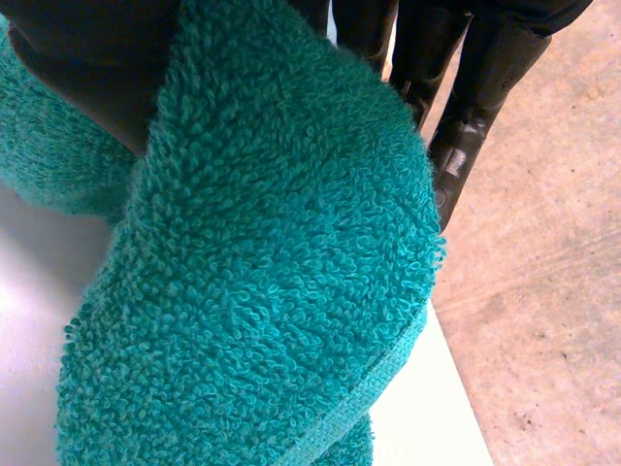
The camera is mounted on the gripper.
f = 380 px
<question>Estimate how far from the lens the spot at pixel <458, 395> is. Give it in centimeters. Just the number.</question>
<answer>62.3</answer>
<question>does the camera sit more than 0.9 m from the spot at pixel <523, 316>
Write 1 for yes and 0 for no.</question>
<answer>0</answer>
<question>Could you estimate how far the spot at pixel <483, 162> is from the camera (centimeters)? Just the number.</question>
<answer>75.8</answer>
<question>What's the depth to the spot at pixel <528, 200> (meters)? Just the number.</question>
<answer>0.686</answer>
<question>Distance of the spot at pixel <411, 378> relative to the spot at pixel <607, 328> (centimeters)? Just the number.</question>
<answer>32.1</answer>
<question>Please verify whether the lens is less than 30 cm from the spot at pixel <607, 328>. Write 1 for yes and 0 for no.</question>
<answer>0</answer>
